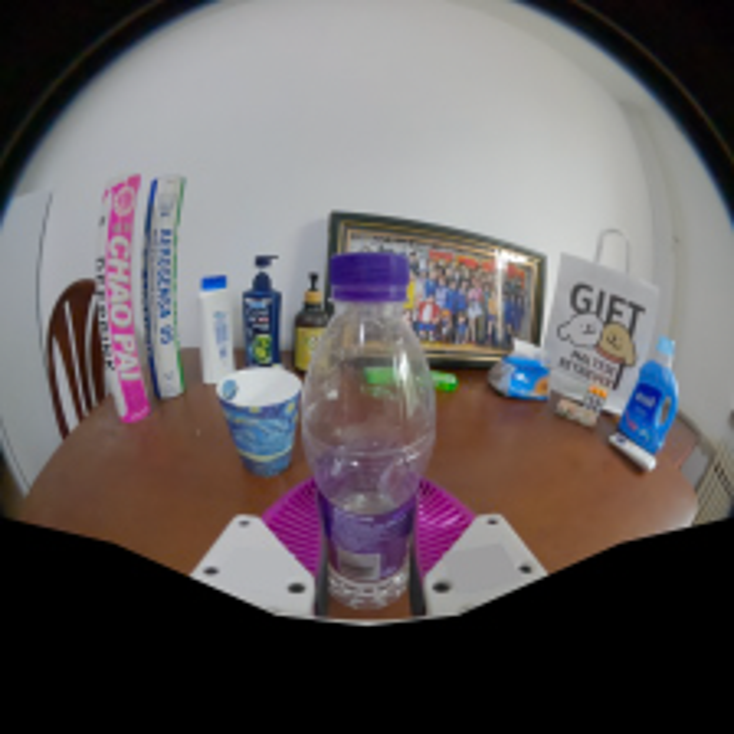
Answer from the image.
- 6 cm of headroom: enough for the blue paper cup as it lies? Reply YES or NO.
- NO.
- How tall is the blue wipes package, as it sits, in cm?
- 8.4 cm.
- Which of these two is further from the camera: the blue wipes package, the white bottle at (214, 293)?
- The blue wipes package.
